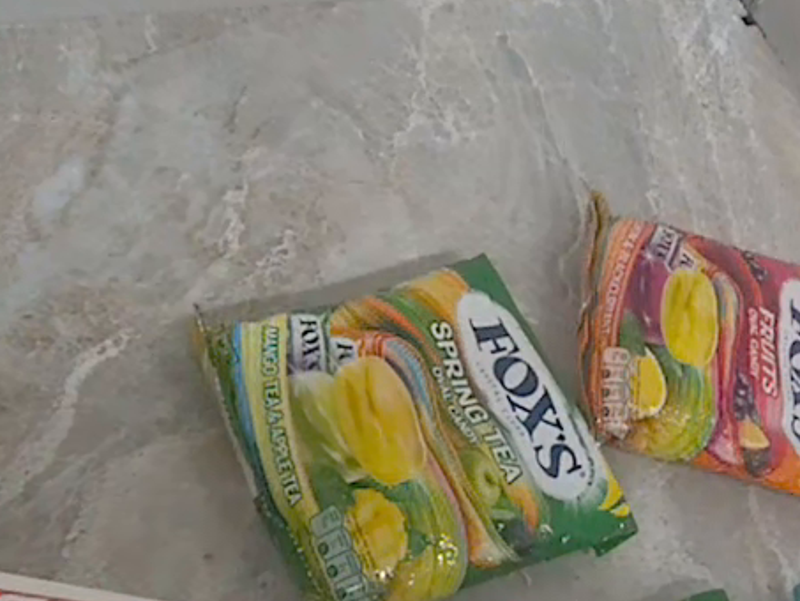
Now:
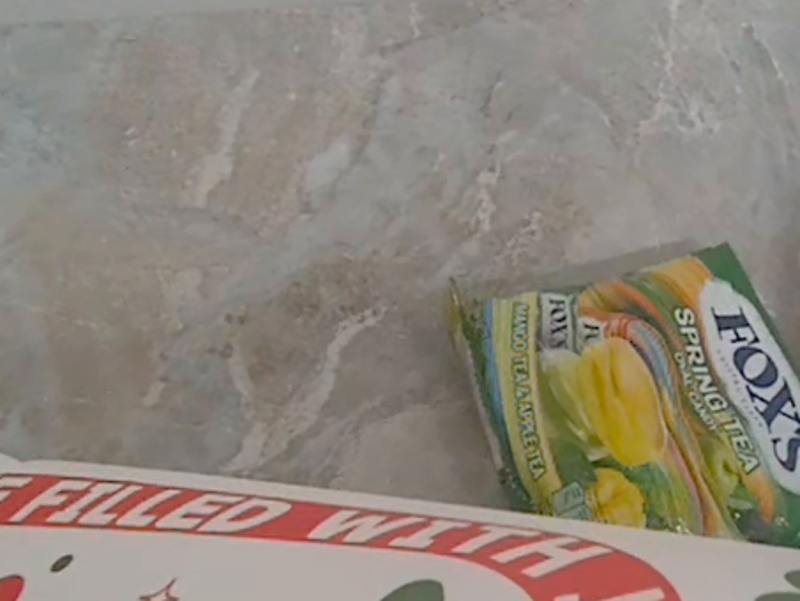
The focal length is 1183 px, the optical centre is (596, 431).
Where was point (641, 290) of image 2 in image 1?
[397, 307]
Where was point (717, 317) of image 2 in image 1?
[475, 328]
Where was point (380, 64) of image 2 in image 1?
[113, 81]
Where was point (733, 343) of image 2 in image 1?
[493, 354]
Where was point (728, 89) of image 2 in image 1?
[484, 98]
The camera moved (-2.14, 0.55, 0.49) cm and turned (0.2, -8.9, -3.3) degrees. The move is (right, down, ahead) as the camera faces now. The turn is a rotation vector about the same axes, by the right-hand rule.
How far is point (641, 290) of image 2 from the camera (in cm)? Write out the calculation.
Same point in image 1: (397, 307)
Lens distortion: small, but non-square pixels can throw off triangulation
Estimated depth ≈ 48.8 cm
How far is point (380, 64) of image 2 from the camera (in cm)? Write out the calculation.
Same point in image 1: (113, 81)
Lens distortion: small, but non-square pixels can throw off triangulation
Estimated depth ≈ 54.3 cm
